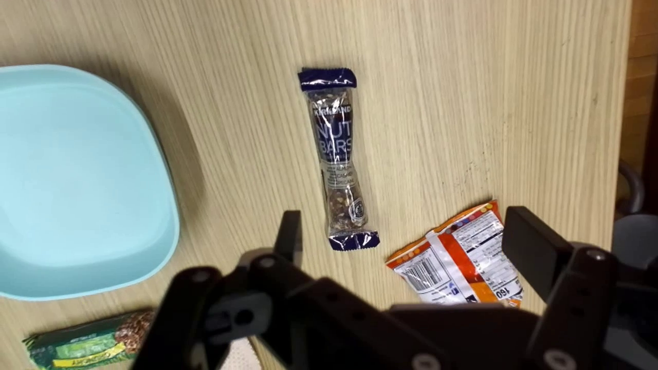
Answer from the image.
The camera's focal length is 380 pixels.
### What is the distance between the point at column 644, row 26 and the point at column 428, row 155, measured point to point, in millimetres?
Around 1120 mm.

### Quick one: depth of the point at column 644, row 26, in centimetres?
Maybe 104.2 cm.

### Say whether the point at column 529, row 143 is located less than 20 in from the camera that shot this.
Yes.

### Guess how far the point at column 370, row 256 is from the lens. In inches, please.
I'd say 14.7 in.

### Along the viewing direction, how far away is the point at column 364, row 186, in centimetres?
34.8 cm from the camera.

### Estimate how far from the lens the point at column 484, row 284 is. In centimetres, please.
The camera is 33.9 cm from the point at column 484, row 284.

